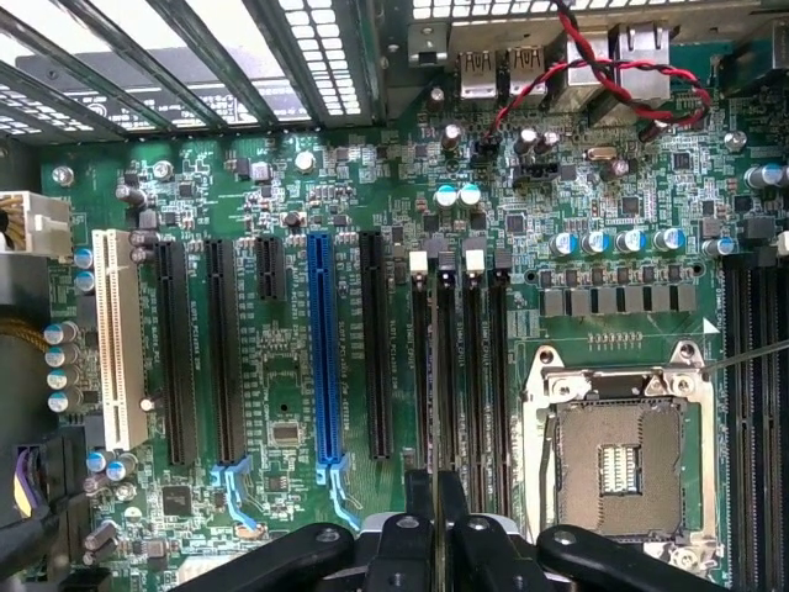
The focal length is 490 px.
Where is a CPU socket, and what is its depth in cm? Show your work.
Pixel: (623, 458)
Opposite edges: (523, 446), (715, 444)
Apparent size = sqrt((715 - 523)^2 + (446 - 444)^2) = 192 px
Physical size: about 7.8 cm
Distance = focal length * physical size / apparent size = 490 * 7.8 / 192 = 19.9 cm
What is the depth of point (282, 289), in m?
0.19
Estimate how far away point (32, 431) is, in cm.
19.4
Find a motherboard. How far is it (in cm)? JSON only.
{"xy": [285, 222], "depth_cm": 19.6}
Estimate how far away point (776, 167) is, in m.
0.18
